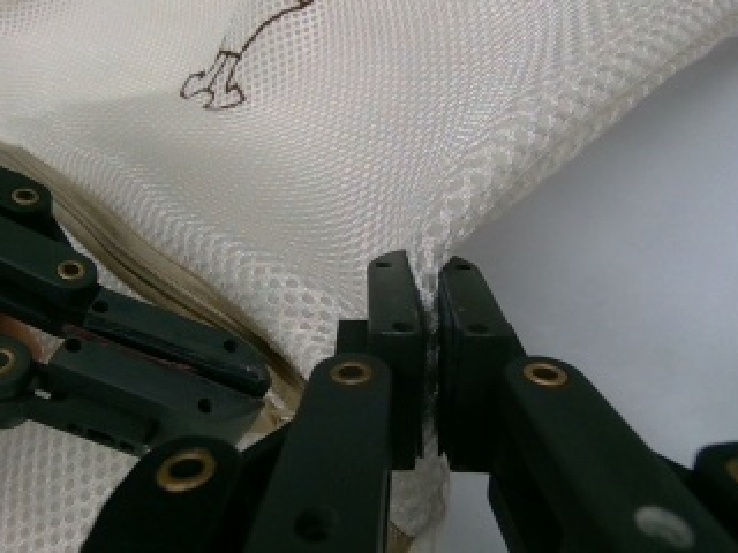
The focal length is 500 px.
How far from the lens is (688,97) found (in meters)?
0.182

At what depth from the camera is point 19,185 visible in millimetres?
119

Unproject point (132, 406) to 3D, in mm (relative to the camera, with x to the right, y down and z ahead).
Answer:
(-45, 25, 96)

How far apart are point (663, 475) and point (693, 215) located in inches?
5.33

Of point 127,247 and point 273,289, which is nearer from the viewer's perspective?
point 273,289

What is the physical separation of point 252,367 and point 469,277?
0.045m

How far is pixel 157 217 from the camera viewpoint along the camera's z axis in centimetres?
16.6

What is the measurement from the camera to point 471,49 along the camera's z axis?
0.183 metres

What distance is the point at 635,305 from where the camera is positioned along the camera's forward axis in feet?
0.482

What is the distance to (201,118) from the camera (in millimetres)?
219

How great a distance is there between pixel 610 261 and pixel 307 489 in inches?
5.30

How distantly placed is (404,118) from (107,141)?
132 millimetres

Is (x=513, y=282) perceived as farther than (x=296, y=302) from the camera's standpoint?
Yes

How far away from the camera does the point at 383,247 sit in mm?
160

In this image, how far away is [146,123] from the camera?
22.4 cm

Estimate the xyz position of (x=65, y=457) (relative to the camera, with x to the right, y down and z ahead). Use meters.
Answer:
(-0.079, 0.047, 0.131)
